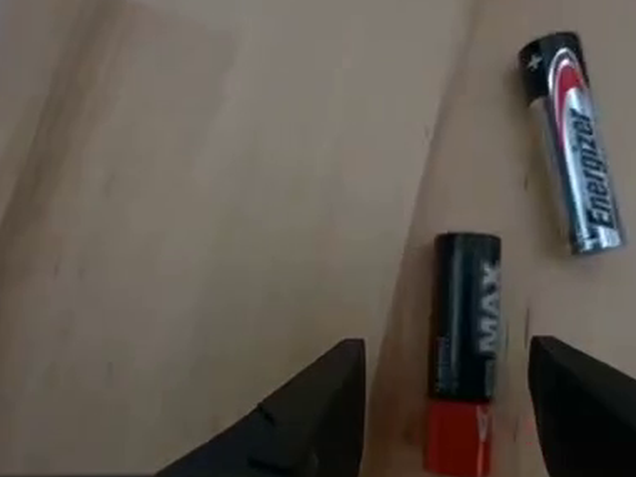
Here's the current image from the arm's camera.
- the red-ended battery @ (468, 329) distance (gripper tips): 0.8 cm
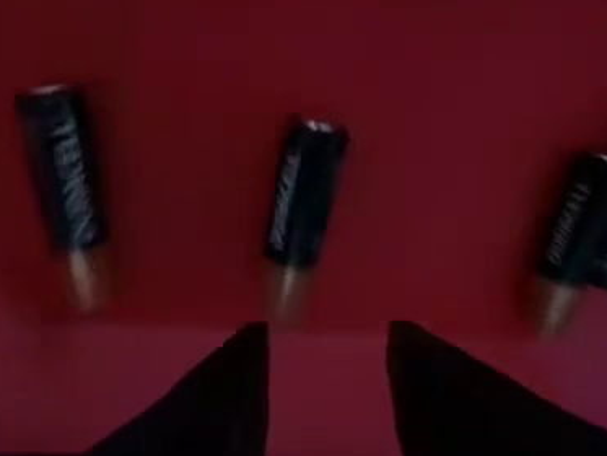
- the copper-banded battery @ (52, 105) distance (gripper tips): 7.6 cm
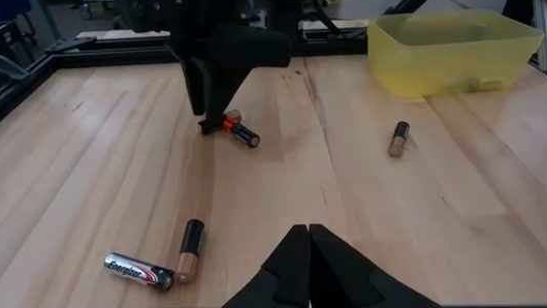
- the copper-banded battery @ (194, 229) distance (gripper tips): 16.6 cm
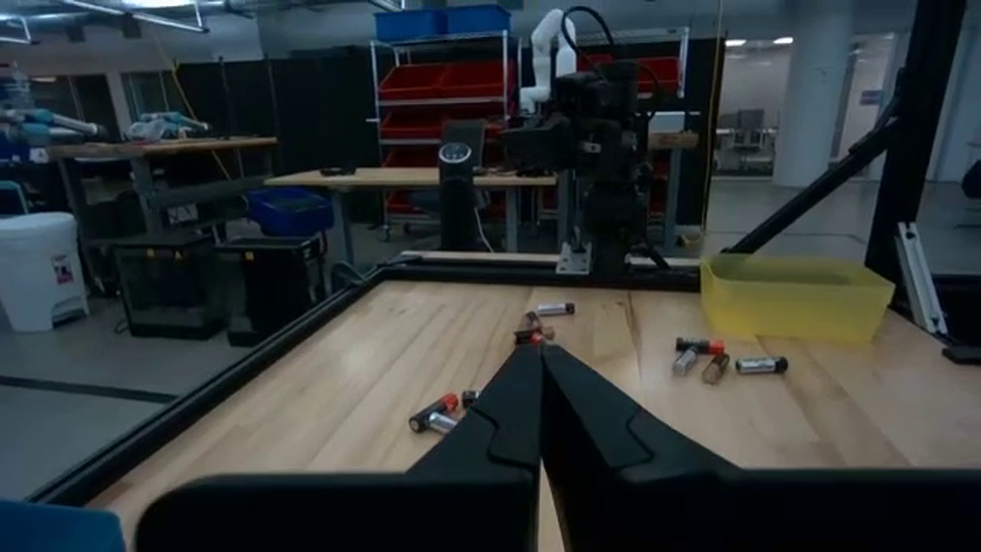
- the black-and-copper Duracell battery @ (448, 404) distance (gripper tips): 34.6 cm
